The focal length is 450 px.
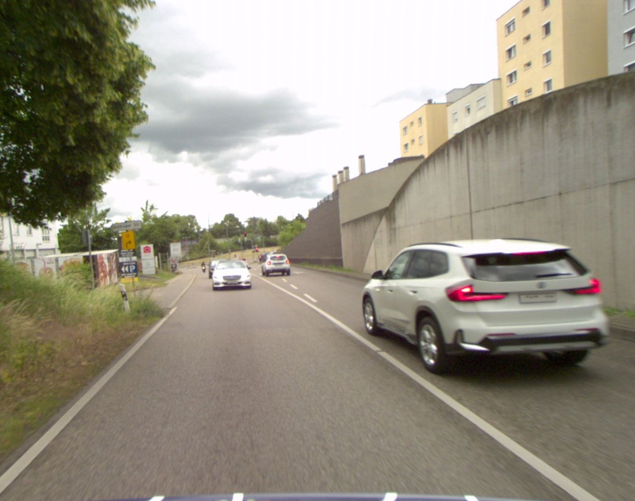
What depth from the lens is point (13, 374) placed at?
5.21 meters

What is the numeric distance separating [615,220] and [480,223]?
4711mm

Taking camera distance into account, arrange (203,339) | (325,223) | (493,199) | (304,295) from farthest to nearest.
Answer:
(325,223) → (304,295) → (493,199) → (203,339)

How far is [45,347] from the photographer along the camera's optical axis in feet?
21.4

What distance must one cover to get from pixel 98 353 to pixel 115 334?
5.17 feet

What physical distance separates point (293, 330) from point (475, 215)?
309 inches

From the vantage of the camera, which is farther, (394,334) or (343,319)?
(343,319)

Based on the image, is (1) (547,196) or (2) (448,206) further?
(2) (448,206)

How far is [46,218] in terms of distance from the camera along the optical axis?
8865mm

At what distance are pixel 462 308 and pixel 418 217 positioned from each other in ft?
44.3

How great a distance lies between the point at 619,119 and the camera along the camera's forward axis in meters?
8.87

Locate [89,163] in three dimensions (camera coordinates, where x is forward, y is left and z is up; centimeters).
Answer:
(698, 380, 145)

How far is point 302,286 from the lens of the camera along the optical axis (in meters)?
17.6

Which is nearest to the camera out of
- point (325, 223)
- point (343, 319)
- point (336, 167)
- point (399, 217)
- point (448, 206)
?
point (343, 319)

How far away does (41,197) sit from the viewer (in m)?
7.52

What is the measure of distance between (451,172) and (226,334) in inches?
369

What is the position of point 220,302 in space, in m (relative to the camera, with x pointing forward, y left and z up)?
(16.28, 3.70, -1.91)

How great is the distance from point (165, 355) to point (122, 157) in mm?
3443

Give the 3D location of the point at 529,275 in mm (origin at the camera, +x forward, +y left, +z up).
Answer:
(4567, -1876, -246)

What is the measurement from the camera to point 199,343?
850 cm

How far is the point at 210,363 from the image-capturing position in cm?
688

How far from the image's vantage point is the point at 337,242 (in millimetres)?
36068

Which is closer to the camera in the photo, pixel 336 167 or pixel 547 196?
pixel 547 196
